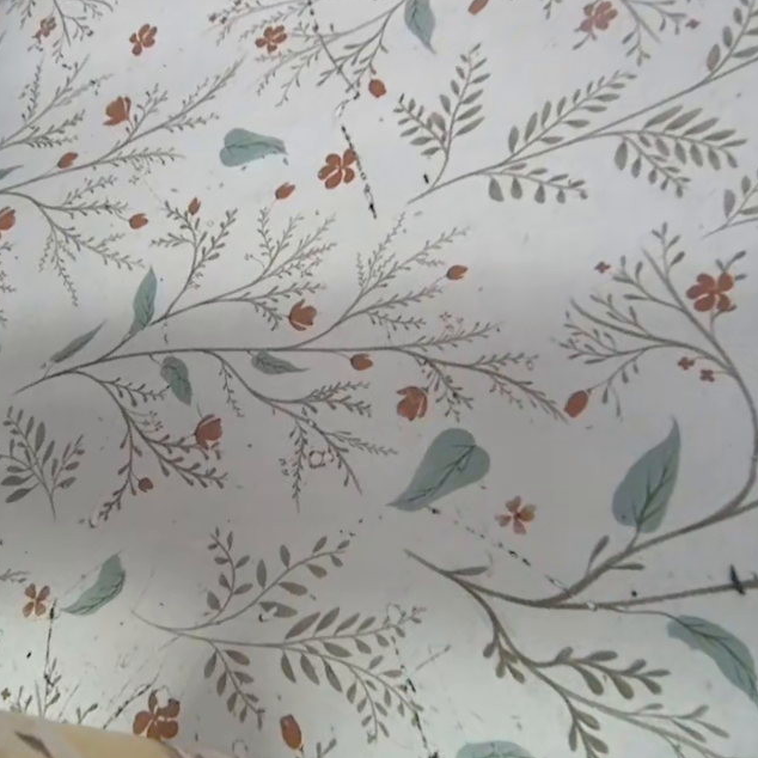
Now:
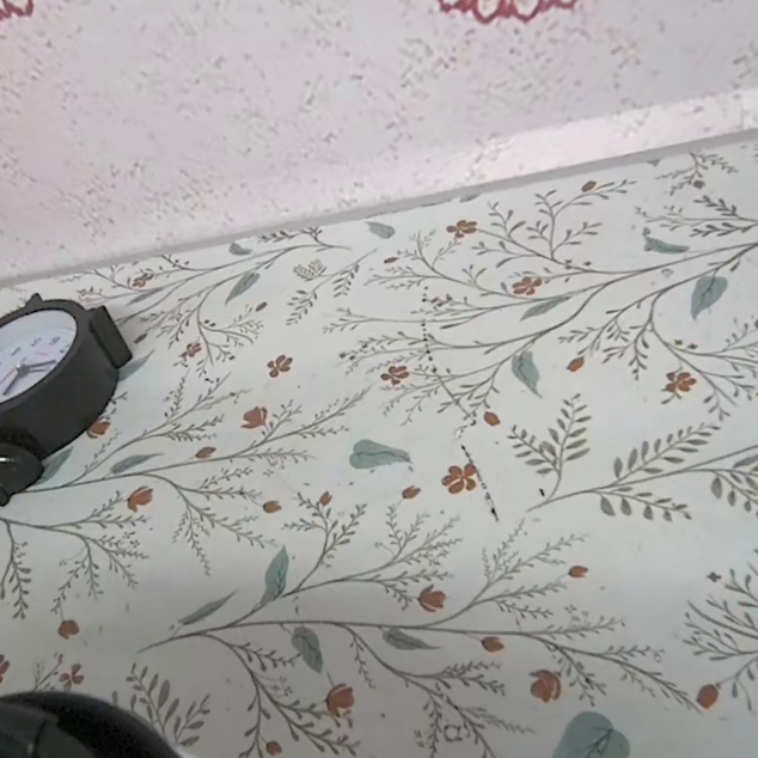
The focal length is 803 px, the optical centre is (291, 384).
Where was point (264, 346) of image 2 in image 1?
[126, 13]
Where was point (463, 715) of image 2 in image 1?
[328, 440]
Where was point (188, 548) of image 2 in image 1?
[55, 276]
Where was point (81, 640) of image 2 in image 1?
out of view
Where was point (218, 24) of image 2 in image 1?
out of view
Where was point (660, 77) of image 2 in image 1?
out of view
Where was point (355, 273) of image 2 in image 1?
out of view
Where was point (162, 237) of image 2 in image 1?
out of view
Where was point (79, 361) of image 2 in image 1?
out of view
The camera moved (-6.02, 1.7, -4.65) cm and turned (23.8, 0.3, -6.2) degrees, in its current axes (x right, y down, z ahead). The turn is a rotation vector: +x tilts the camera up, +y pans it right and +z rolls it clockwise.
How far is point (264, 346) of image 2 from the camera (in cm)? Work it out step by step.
Match in image 1: (126, 13)
Lens distortion: small, but non-square pixels can throw off triangulation
Depth by eye ≈ 49.5 cm
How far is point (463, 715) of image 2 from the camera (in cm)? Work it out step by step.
Match in image 1: (328, 440)
Lens distortion: small, but non-square pixels can throw off triangulation
Depth by eye ≈ 29.7 cm
